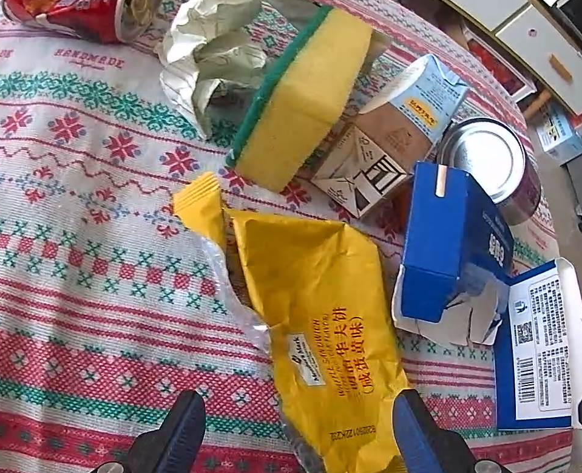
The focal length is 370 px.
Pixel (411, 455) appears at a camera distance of 8.2 cm.
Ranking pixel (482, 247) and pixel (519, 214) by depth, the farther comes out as pixel (519, 214).
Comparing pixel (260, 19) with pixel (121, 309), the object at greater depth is pixel (260, 19).
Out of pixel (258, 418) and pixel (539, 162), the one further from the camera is pixel (539, 162).
